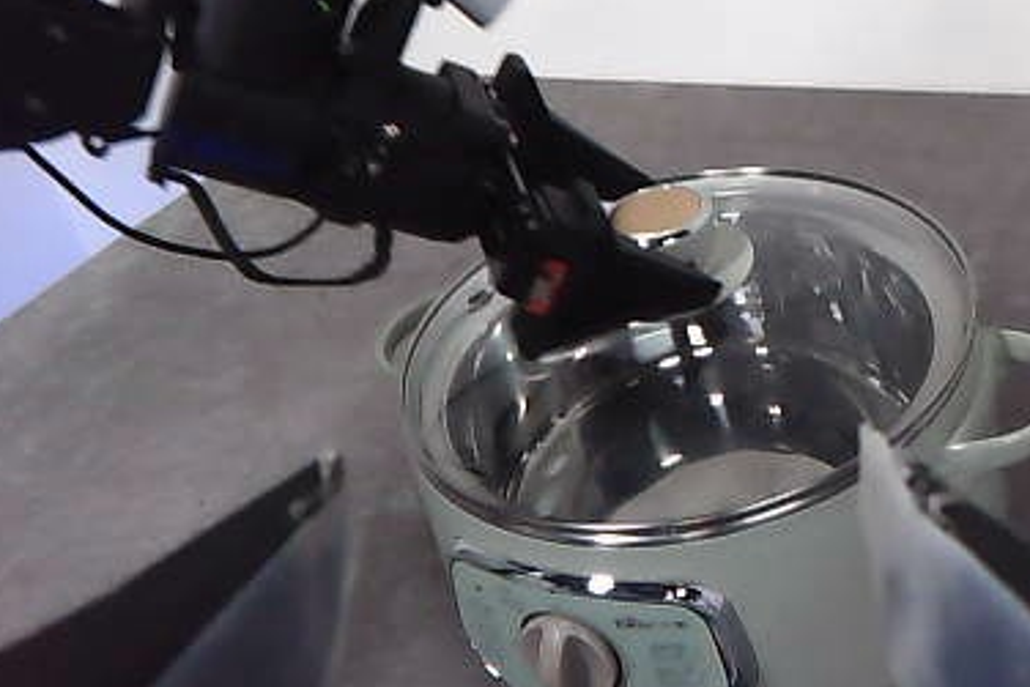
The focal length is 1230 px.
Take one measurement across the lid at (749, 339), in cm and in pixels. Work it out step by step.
Actual size ~ 23.1 cm
Endpoints: (431, 477), (957, 250)
Size in pixels = sqrt((957 - 431)**2 + (477 - 250)**2) = 573 px
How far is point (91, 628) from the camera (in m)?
0.090
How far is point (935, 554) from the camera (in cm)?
11.0
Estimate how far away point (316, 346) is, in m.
0.817
